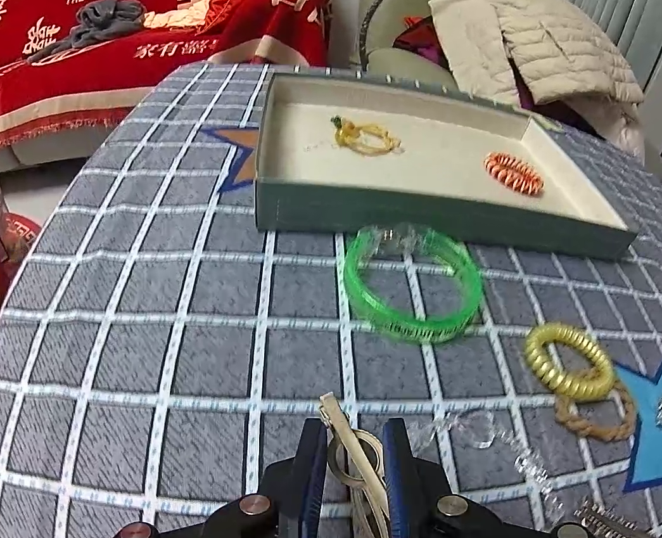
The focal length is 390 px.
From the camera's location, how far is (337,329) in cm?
18.4

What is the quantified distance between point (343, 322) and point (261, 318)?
3.9 centimetres

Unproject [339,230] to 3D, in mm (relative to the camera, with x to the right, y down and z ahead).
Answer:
(5, -22, 230)

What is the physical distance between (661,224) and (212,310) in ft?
1.676

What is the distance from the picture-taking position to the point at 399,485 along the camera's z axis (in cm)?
7.6

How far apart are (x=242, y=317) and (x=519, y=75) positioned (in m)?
0.776

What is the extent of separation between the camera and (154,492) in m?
0.119

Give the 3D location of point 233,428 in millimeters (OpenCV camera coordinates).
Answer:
(-40, 62, 143)

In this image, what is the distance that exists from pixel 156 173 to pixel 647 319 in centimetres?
38.4

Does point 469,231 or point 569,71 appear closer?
point 469,231

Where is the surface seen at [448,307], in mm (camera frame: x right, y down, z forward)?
(63, 20, 204)

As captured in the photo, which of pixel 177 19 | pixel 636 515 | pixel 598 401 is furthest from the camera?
pixel 177 19

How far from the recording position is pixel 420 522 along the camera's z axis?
64mm

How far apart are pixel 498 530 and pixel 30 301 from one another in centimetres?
23.2

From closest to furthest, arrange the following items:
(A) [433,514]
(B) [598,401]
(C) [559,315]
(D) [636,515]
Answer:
(A) [433,514] < (D) [636,515] < (B) [598,401] < (C) [559,315]

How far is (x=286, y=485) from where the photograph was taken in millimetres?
77

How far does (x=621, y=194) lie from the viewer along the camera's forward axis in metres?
0.386

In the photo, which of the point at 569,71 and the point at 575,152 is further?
the point at 569,71

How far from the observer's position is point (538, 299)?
0.719ft

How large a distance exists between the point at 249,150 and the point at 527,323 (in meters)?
0.234

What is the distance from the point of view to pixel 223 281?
0.642 feet

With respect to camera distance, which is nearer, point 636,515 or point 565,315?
point 636,515

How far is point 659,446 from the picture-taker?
150mm
